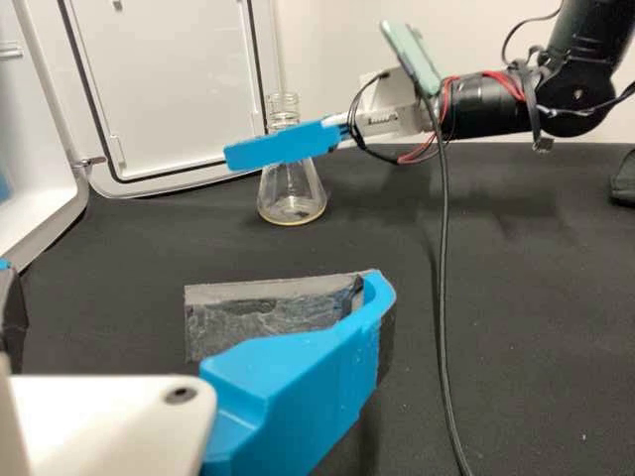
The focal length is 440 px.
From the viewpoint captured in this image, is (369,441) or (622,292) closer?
(369,441)

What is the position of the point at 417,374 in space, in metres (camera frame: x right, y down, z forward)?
(0.066, 0.087, 0.289)

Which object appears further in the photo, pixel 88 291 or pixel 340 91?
pixel 340 91

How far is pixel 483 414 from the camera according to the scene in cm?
26.0

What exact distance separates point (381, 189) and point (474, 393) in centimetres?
32.5

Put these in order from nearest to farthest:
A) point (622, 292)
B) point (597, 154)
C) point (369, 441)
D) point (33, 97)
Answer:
1. point (369, 441)
2. point (622, 292)
3. point (33, 97)
4. point (597, 154)

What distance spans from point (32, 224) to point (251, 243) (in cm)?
23.3

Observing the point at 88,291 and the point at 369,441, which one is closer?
the point at 369,441

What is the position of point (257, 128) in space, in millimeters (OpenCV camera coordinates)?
(-82, -158, 630)

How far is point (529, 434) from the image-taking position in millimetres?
246

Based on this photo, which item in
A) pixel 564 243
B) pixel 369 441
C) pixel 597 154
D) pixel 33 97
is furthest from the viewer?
pixel 597 154

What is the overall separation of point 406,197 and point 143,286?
0.308 metres

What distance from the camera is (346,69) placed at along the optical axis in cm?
68.9

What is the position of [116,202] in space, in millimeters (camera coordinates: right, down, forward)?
(-259, -48, 583)

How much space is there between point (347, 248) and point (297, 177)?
109 millimetres

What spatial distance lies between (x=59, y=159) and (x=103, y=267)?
0.180 m

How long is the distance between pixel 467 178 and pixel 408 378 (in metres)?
0.357

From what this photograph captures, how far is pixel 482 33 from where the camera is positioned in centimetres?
62.2

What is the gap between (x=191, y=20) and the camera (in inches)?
21.34

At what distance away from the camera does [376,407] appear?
26.9 cm

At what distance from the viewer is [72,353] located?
0.331 metres

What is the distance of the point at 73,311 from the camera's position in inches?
14.84

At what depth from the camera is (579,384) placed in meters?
0.274
